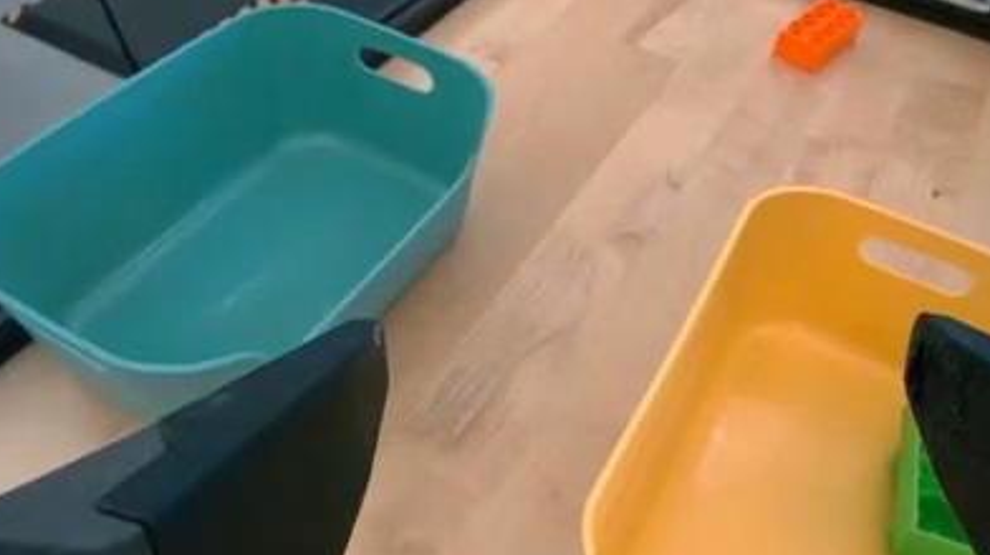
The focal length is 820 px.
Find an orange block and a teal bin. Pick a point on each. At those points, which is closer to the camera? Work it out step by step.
Orange block: at (814, 36), depth: about 54.6 cm
Teal bin: at (226, 213), depth: about 41.2 cm
Compare the depths: 41.2 < 54.6
Closer to the camera: teal bin
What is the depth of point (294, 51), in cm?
42.0
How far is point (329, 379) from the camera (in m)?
0.087
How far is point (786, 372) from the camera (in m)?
0.372
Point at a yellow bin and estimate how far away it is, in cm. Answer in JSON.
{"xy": [736, 515], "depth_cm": 32.3}
